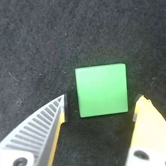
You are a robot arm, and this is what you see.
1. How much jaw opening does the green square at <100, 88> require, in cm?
3.8
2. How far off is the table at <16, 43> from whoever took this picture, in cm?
12.9
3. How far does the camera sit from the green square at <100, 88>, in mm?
126
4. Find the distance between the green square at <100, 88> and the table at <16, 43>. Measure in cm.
7.3
